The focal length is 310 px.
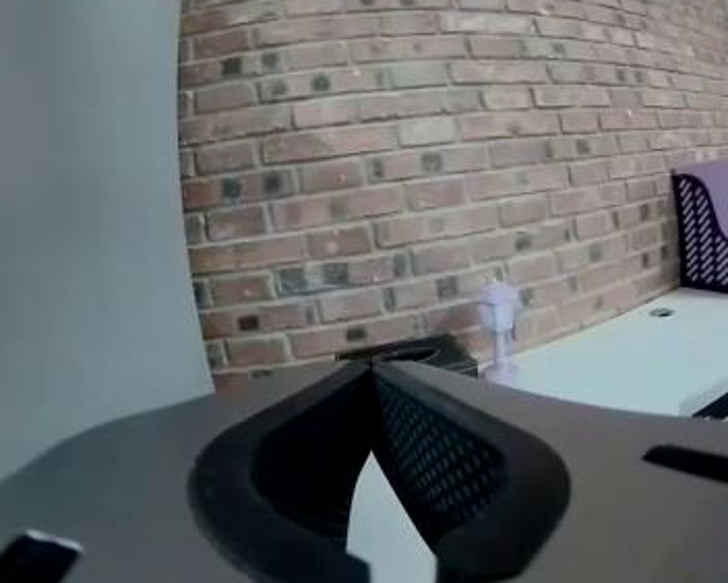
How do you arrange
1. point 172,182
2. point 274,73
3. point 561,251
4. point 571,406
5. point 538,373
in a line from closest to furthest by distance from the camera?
point 571,406 → point 172,182 → point 274,73 → point 538,373 → point 561,251

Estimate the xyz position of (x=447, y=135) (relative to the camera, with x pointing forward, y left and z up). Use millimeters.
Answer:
(515, -157, 285)

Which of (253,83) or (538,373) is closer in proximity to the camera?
(253,83)

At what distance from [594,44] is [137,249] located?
3.309ft

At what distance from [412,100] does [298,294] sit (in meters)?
0.415

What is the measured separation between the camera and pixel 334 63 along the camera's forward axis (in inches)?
18.38

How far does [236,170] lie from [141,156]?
191 mm

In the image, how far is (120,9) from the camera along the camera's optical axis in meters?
0.219

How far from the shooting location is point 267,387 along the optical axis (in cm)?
9.8

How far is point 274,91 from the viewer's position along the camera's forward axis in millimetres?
472

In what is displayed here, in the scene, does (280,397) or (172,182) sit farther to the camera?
(172,182)

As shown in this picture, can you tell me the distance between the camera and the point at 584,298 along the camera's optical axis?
0.619 m

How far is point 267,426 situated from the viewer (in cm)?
7.5

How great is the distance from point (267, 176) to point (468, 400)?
51.7 centimetres

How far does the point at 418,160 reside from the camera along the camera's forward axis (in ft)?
1.711

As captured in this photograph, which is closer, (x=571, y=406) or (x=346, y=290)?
(x=571, y=406)

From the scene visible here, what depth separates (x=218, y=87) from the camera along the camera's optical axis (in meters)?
0.461

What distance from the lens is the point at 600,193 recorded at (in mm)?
569

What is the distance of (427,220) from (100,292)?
0.490 meters

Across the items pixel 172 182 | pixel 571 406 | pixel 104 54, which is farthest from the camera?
pixel 172 182

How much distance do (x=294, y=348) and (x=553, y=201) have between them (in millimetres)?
588

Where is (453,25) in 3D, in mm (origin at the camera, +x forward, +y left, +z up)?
(462, -183, 525)

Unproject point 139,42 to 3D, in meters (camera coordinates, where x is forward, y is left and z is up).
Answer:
(0.274, 0.308, 0.305)
